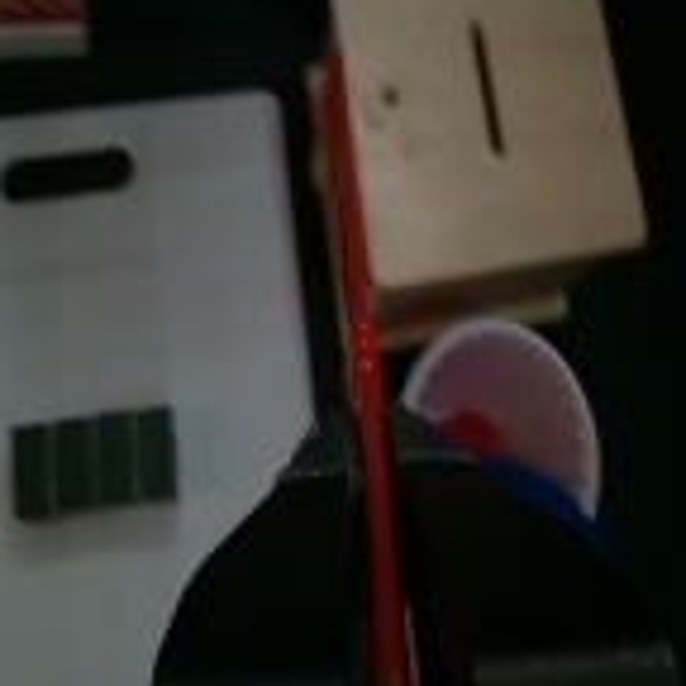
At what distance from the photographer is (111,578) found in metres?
0.402

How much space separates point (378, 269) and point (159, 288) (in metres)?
0.147

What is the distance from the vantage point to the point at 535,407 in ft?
1.254

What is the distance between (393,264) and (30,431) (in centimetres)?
19.8

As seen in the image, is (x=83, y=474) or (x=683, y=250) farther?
(x=683, y=250)

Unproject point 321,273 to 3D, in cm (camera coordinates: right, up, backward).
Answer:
(-1.3, 3.1, -44.8)

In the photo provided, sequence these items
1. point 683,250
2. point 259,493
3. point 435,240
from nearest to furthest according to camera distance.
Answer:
point 435,240, point 259,493, point 683,250

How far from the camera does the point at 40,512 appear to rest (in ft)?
1.242

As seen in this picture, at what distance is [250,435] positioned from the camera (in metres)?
0.427

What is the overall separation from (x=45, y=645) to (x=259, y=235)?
20.8 centimetres

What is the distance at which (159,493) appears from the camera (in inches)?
15.60

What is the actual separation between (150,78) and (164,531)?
0.202m

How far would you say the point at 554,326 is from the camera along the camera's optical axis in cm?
46.9

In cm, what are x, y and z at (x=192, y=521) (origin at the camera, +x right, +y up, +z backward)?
(-8.4, -7.5, -41.4)

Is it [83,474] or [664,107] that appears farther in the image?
[664,107]

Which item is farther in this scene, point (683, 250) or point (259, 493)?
point (683, 250)

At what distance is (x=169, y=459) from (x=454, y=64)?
0.214 meters

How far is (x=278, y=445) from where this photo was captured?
0.429 metres

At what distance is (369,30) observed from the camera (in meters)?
0.367

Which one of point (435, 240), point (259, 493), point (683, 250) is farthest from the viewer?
point (683, 250)

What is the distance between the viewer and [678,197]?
0.498 metres

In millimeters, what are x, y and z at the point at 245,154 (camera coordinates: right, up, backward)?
(-59, 85, -452)

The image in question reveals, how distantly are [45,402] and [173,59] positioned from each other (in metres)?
0.172
